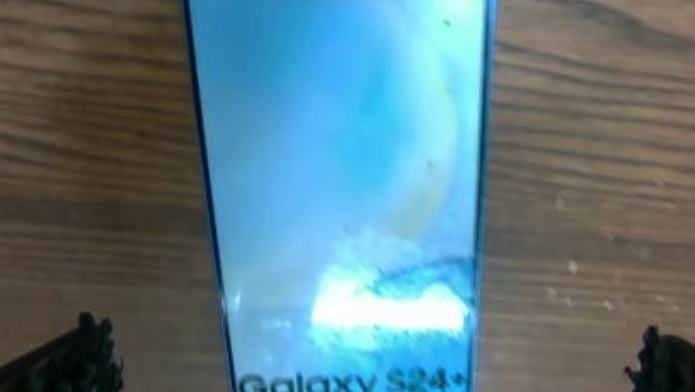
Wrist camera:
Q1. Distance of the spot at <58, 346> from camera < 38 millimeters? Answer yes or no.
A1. No

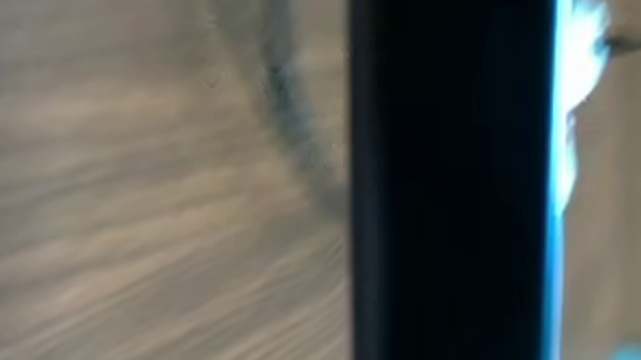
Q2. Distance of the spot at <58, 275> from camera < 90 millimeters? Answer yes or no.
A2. No

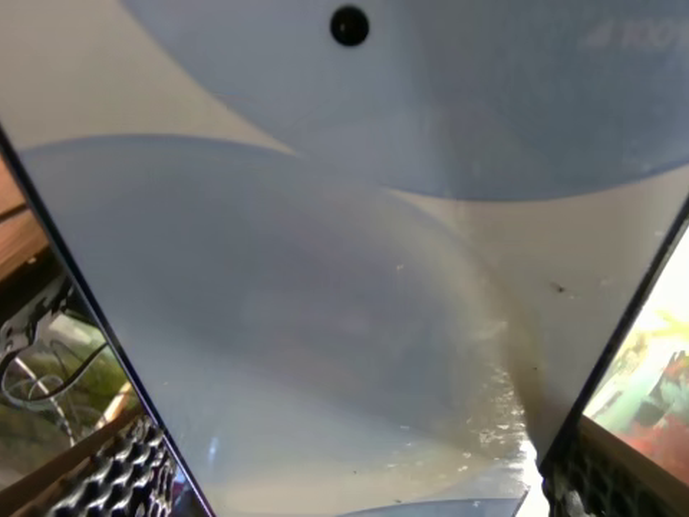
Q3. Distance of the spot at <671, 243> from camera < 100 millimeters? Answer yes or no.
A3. Yes

